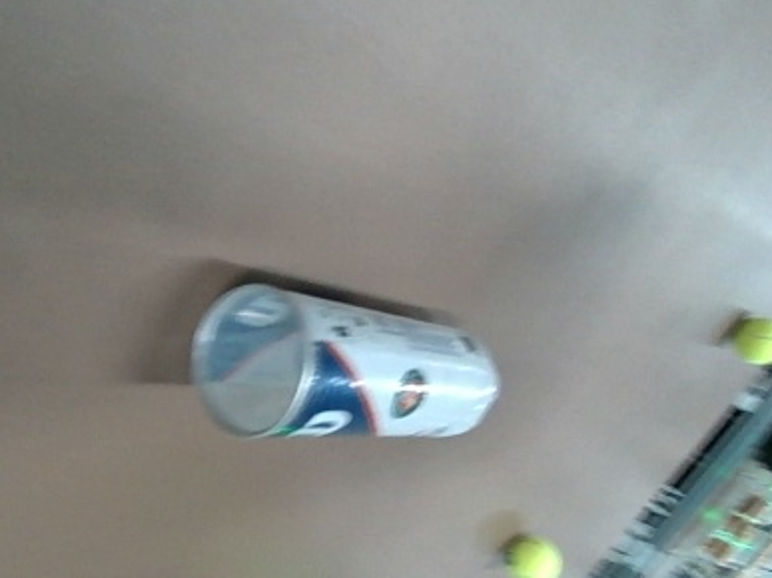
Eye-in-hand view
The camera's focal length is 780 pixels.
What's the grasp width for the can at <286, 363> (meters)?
~0.067m.

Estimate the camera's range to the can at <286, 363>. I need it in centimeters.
~36.9cm.

